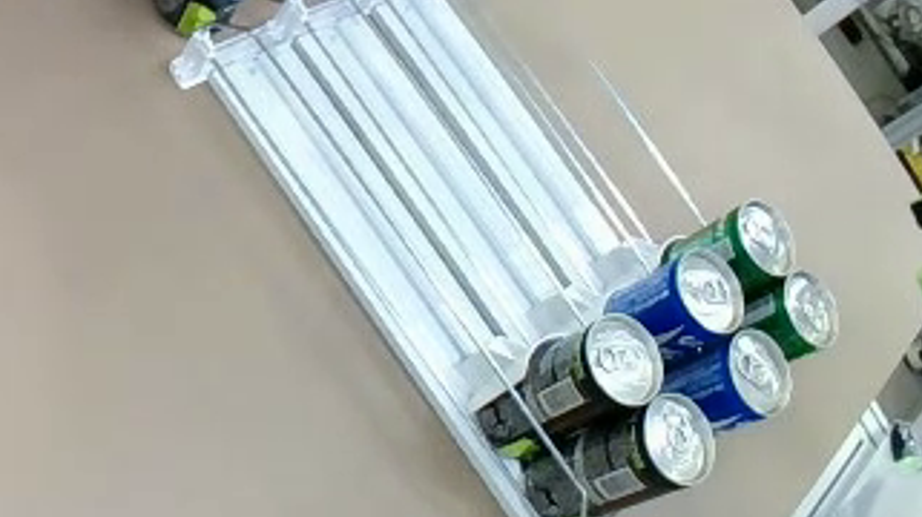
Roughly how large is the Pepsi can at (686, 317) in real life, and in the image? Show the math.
Actual size ≈ 5.4 cm
Edges: (658, 272), (708, 353)
Size in the image = √((708 - 658)² + (353 - 272)²) = 95 px
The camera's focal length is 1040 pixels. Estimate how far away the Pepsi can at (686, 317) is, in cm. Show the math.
Depth = focal length × actual size / size in the image = 1040 × 5.4 / 95 = 59.1 cm
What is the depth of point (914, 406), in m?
2.345
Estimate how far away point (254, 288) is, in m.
0.599
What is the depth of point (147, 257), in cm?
57.4
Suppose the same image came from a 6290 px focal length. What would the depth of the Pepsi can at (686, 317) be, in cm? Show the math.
Depth = focal length × actual size / size in the image = 6290 × 5.4 / 95 = 357.5 cm
